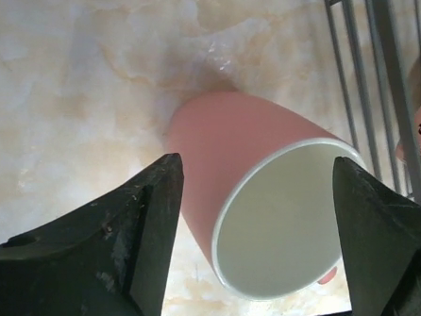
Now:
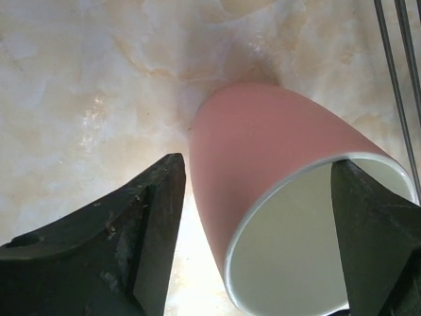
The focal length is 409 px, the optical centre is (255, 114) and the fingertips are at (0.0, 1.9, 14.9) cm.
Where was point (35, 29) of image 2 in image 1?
[26, 33]
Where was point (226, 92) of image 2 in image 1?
[200, 100]
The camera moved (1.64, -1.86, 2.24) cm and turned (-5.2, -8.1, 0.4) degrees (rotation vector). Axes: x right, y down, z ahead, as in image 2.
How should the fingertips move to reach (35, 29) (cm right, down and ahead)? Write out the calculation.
Same point in image 1: (26, 33)
Lens distortion: small
With the camera's turn undone = (26, 33) rotated by (5.2, 8.1, -0.4) degrees = (92, 2)
Disparity in x = 92 − 35 = 57 px
Pixels from centre = 92 − 255 = -163 px
Depth = (focal length × move right − pixels from centre × move ahead) / disparity = (409 × 1.64 − (-163) × 2.24) / 57 = (670.76 − (-365.12)) / 57 = 1035.88 / 57 = 18.2 cm
Right of the camera = (x − centre x) × depth / focal length = (35 − 255) × 18.2 / 409 = -9.8 cm
Down from the camera = (y − centre y) × depth / focal length = (29 − 114) × 18.2 / 409 = -3.8 cm
From the fingertips = (right, down, depth) − fingertips = (-9.8, -3.8, 18.2) − (0.0, 1.9, 14.9) = (-9.8, -5.7, 3.3) cm
If I closed now, would that point be between the fingertips? no
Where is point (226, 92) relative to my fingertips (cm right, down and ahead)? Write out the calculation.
Same point in image 1: (200, 100)
Lens distortion: small
With the camera's turn undone = (200, 100) rotated by (5.2, 8.1, -0.4) degrees = (258, 63)
Disparity in x = 258 − 226 = 32 px
Pixels from centre = 258 − 255 = 3 px
Depth = (focal length × move right − pixels from centre × move ahead) / disparity = (409 × 1.64 − 3 × 2.24) / 32 = (670.76 − 6.72) / 32 = 664.04 / 32 = 20.8 cm
Right of the camera = (x − centre x) × depth / focal length = (226 − 255) × 20.8 / 409 = -1.5 cm
Down from the camera = (y − centre y) × depth / focal length = (92 − 114) × 20.8 / 409 = -1.1 cm
From the fingertips = (right, down, depth) − fingertips = (-1.5, -1.1, 20.8) − (0.0, 1.9, 14.9) = (-1.5, -3.0, 5.9) cm
If I closed now, would that point be between the fingertips? no
